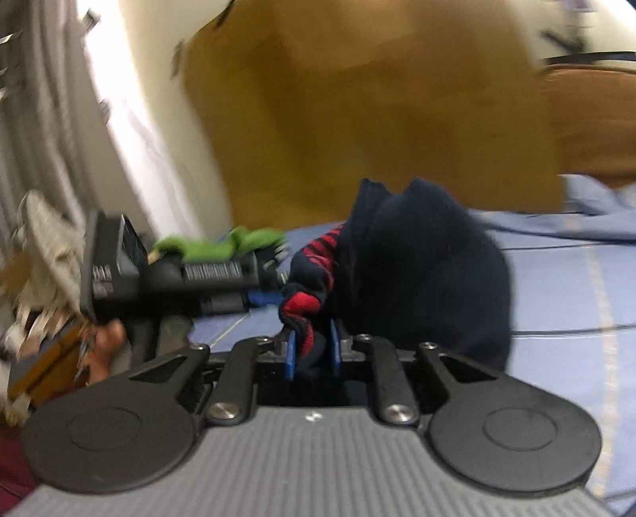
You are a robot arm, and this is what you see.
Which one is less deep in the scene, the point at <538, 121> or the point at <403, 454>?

the point at <403, 454>

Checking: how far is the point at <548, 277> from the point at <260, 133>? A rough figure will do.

about 64cm

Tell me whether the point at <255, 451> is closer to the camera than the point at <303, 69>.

yes

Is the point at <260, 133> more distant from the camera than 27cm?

yes

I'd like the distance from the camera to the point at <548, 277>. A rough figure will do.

about 29cm

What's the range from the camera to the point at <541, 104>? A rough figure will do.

about 34cm

